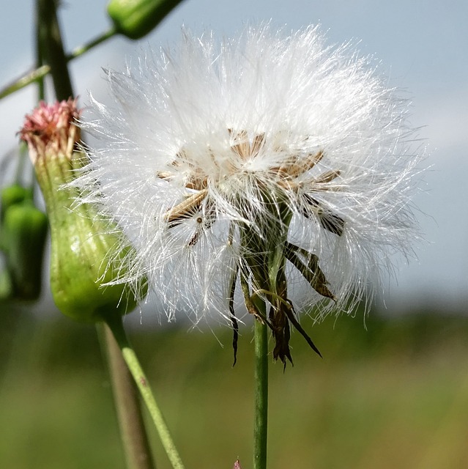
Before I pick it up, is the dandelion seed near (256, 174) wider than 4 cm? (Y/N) N
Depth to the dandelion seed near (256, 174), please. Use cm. About 6.2 cm
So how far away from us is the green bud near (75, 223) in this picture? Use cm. About 6.7 cm
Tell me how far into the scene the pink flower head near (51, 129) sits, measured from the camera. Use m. About 0.070 m
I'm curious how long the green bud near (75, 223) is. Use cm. About 1.3 cm
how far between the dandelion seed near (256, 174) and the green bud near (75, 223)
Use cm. About 1.3 cm
